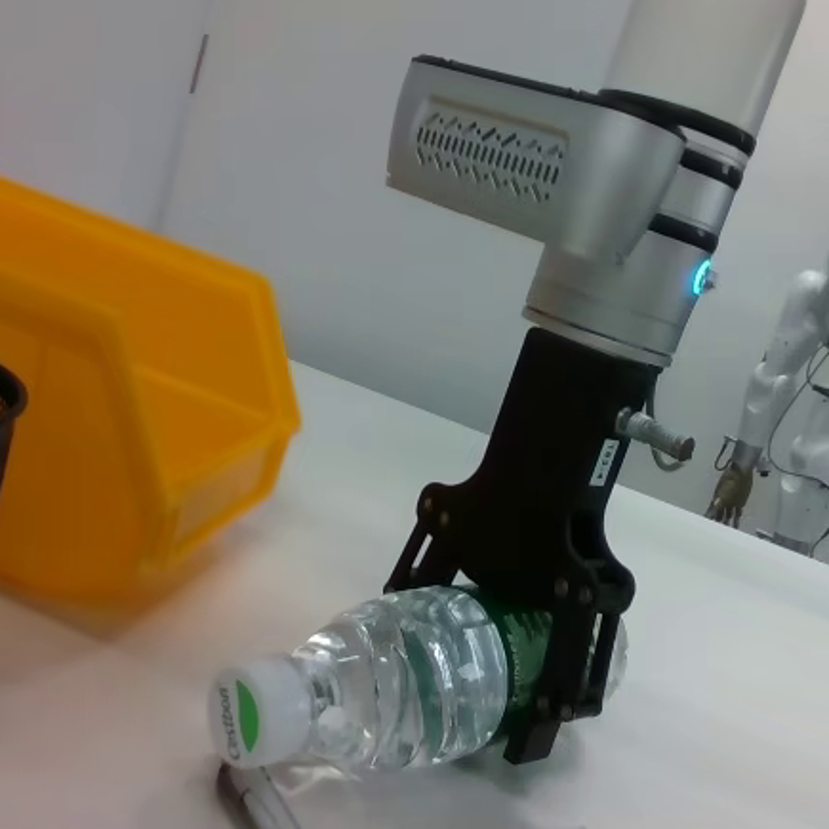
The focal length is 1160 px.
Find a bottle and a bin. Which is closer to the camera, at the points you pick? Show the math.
Bottle: pixel (406, 677), depth ≈ 36.7 cm
Bin: pixel (82, 437), depth ≈ 41.8 cm
Depths: 36.7 < 41.8
Answer: bottle
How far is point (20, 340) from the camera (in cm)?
41.6
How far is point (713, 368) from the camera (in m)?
2.814
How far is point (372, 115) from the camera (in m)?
0.877
